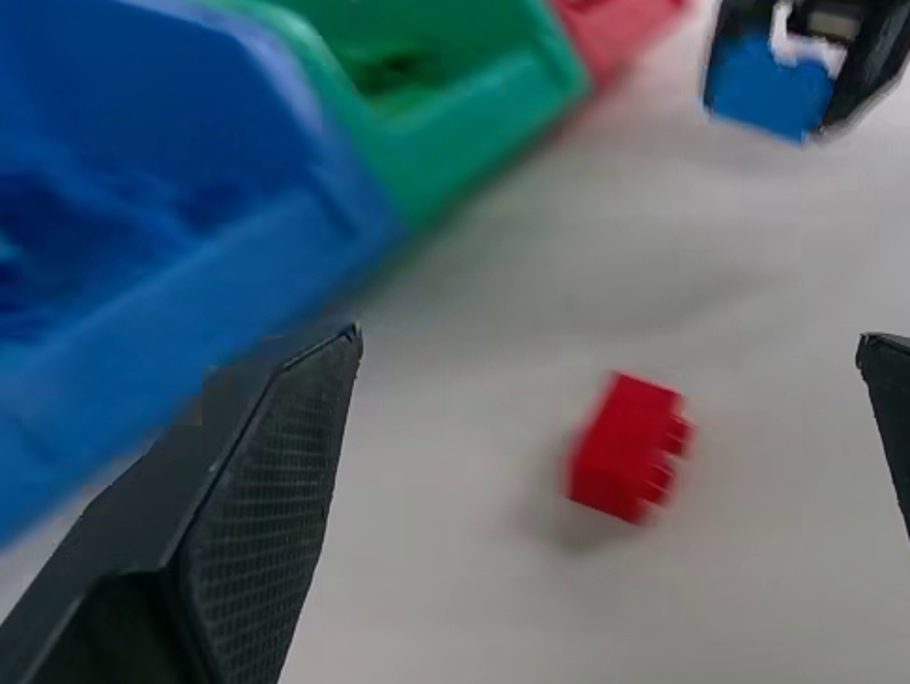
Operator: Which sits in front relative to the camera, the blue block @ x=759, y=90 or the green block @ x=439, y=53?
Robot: The blue block is closer to the camera.
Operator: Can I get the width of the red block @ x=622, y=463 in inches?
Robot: 0.9 inches wide.
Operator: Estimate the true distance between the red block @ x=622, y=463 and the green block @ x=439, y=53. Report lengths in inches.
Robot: About 8.8 inches, straight-line.
